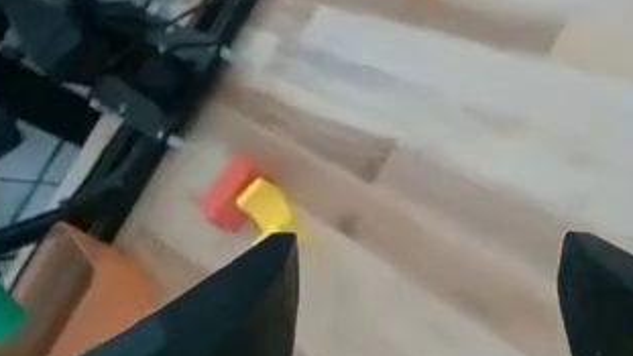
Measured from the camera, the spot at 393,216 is 49 cm away.
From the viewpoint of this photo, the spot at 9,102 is 101 cm away.
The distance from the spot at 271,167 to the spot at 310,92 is 8 cm.
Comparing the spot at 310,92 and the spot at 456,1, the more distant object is the spot at 310,92.
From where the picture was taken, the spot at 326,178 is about 56 cm away.
